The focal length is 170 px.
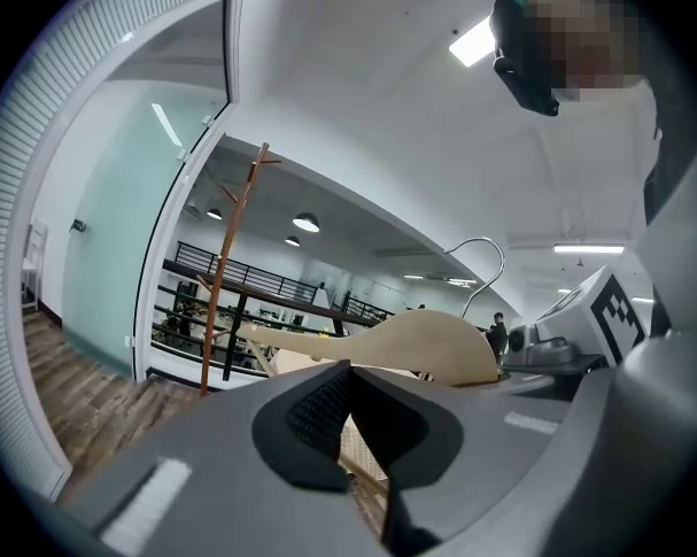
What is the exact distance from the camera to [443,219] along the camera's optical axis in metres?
2.27

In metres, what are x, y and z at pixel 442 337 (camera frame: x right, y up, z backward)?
(0.066, -0.041, -0.109)

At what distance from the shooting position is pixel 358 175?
65.79 inches

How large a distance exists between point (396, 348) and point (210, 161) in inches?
241.64

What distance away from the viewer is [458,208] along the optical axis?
95.63 inches

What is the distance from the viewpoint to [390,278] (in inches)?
310.16

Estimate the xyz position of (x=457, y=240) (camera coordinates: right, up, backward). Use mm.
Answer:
(1713, 600, -2432)

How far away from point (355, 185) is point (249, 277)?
6.01 meters

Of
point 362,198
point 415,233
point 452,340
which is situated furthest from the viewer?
point 415,233

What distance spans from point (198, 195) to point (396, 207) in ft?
15.19

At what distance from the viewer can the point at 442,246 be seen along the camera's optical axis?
224.9cm

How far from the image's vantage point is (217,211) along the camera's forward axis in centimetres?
492.3

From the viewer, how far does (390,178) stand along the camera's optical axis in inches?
72.94

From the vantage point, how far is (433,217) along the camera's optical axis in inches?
85.43

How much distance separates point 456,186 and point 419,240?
4.065ft

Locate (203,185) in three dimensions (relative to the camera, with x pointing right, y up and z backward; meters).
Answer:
(-3.599, 2.329, -3.275)

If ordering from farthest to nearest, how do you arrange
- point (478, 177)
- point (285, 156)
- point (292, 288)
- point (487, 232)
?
point (292, 288), point (487, 232), point (478, 177), point (285, 156)

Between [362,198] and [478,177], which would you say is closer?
[362,198]

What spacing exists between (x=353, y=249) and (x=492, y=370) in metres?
7.18

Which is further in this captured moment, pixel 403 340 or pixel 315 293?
pixel 315 293

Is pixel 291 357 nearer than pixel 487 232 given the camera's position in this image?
Yes

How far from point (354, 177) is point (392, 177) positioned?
1.734ft

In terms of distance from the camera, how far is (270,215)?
6.11 m
